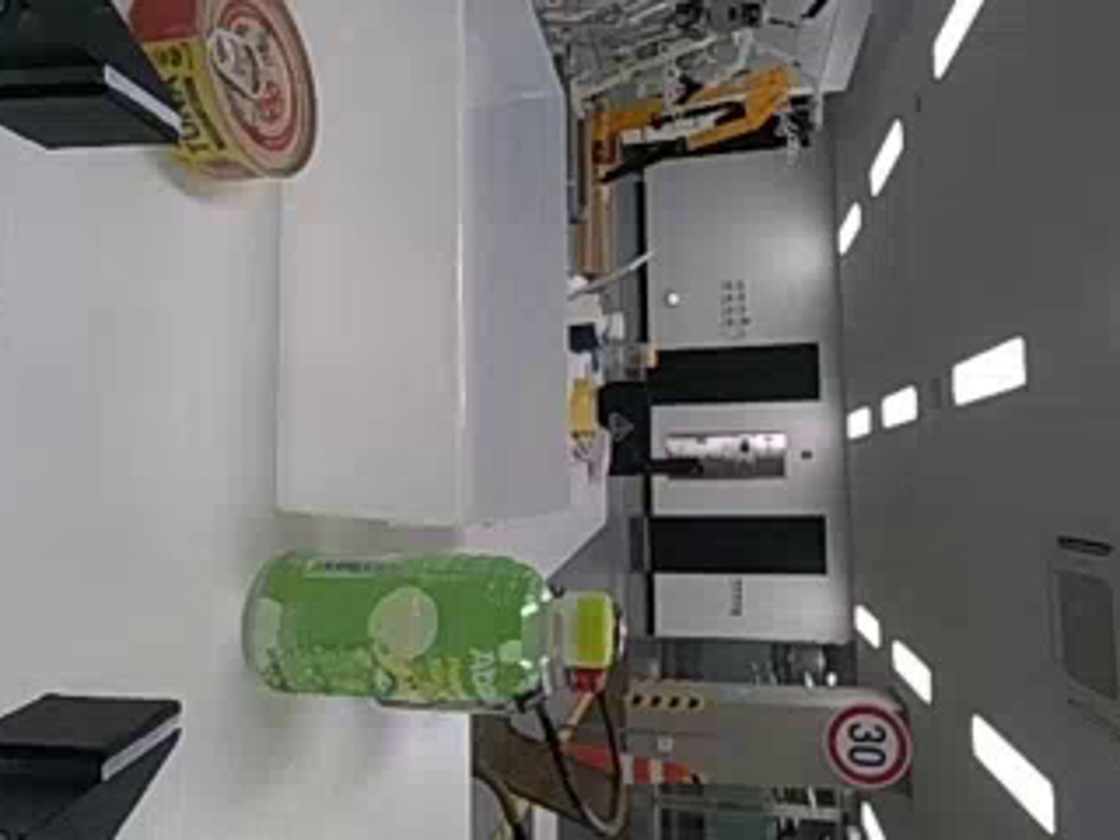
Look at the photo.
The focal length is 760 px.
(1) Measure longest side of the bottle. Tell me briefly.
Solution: close to 15.7 cm
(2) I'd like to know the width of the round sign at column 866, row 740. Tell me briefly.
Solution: Maybe 44.6 cm.
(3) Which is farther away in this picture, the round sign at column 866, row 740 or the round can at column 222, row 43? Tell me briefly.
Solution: It would be the round sign.
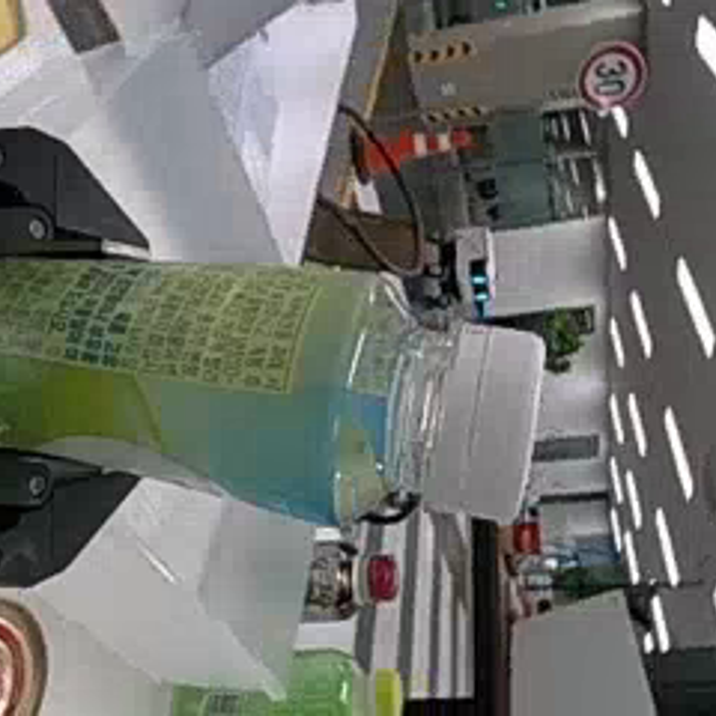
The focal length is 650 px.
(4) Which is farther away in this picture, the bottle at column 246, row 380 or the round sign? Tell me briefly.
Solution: It would be the round sign.
